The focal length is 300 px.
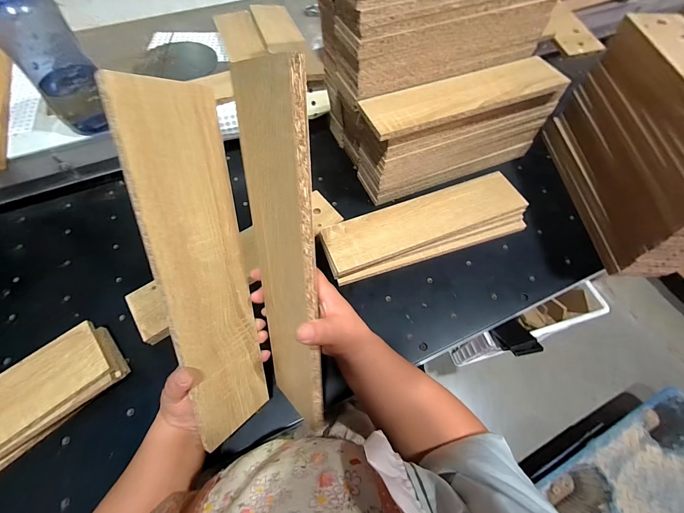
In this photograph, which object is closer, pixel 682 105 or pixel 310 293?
pixel 310 293

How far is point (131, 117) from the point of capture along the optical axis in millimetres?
233

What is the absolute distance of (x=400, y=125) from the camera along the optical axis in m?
0.475

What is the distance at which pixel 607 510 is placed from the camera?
969 millimetres

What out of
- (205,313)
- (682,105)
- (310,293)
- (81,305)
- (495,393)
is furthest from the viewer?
(495,393)

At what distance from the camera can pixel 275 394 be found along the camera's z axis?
1.439 feet

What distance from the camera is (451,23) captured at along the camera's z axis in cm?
46.9

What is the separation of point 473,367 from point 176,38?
1538mm

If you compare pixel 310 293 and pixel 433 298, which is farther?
pixel 433 298

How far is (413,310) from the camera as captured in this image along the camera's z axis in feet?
1.647

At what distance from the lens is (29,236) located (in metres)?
0.584

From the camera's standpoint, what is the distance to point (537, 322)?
112.3 cm

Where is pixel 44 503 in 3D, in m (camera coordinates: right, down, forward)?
(-0.374, 0.311, 0.378)

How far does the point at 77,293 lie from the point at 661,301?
232.8 cm

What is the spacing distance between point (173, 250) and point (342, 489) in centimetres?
25.0

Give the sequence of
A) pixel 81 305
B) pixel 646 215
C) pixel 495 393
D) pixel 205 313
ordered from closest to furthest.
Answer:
pixel 205 313
pixel 646 215
pixel 81 305
pixel 495 393

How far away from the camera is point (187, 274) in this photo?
0.949 ft

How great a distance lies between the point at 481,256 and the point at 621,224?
0.728ft

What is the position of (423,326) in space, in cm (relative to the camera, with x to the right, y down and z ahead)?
(13.3, 11.4, 48.9)

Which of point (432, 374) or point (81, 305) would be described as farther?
point (432, 374)

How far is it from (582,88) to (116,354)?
94.5cm

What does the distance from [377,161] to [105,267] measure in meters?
0.526

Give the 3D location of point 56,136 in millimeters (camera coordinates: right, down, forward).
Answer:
(-539, -227, 568)
